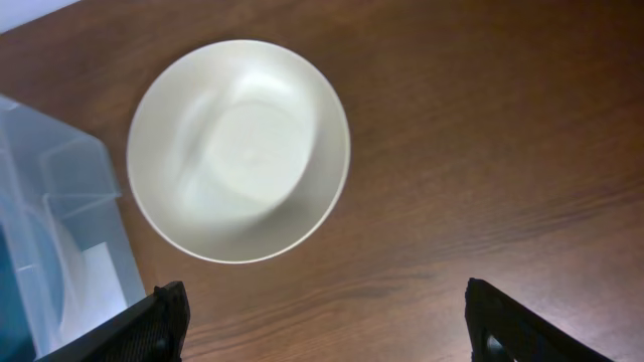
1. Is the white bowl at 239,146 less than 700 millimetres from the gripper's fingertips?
yep
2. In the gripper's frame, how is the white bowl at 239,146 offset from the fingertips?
left: 84 millimetres; down: 39 millimetres; forward: 253 millimetres
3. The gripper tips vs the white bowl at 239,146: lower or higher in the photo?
lower
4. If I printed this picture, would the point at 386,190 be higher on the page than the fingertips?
yep
